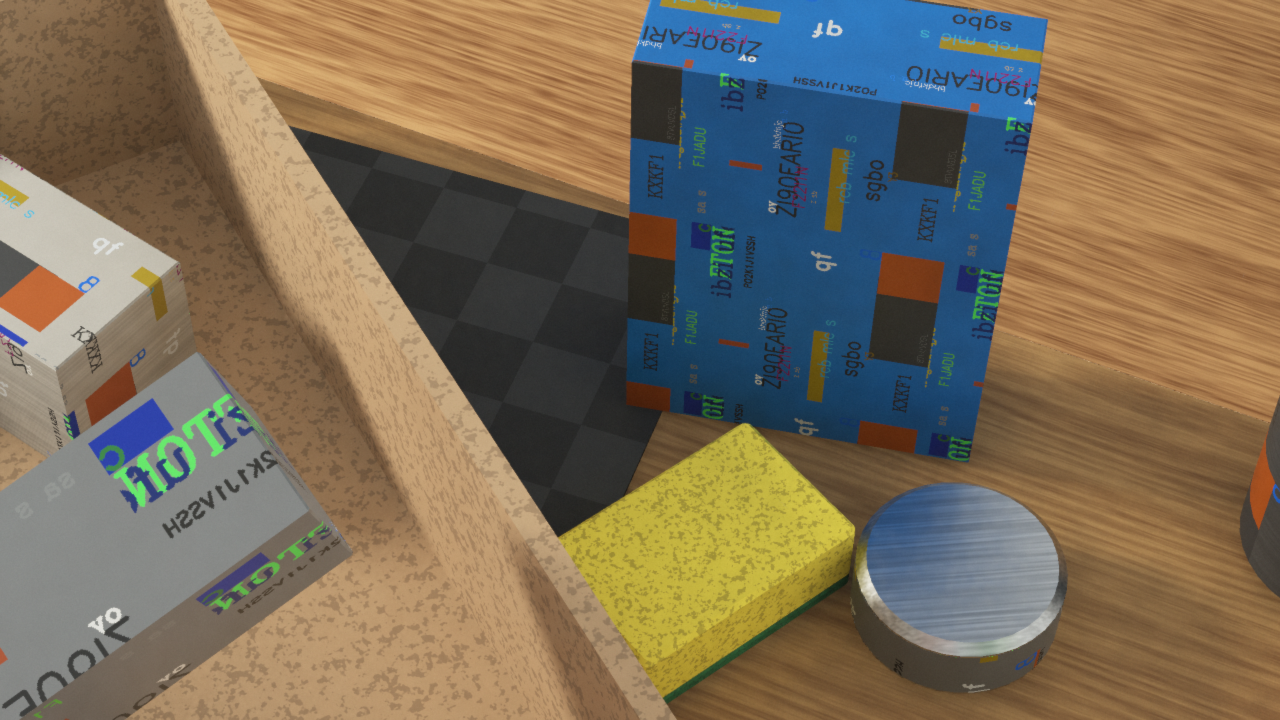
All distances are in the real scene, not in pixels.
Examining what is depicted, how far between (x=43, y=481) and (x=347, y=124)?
402 millimetres

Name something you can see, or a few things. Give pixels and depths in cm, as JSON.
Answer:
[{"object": "sponge", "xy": [712, 557], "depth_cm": 100.7}, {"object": "can", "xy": [958, 587], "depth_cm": 100.6}]

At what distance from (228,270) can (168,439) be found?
0.31 meters

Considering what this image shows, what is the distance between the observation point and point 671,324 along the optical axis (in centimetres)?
105.6

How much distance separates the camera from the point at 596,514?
1.02m

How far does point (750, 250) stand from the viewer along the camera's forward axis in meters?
1.01

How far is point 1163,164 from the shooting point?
85.15 inches

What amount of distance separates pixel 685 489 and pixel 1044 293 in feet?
3.58

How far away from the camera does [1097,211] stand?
2.13 m

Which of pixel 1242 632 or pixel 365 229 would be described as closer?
pixel 1242 632

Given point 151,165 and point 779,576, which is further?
point 151,165

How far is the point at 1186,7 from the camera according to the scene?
2288mm

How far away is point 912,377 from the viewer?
1.05 m

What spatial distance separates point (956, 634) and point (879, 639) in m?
0.03

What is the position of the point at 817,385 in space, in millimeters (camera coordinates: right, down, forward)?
(75, 11, 1067)

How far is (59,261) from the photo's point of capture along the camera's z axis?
1.05m

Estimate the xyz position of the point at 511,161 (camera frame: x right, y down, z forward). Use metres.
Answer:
(-0.109, -0.168, 2.154)

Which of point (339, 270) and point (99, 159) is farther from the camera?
point (99, 159)
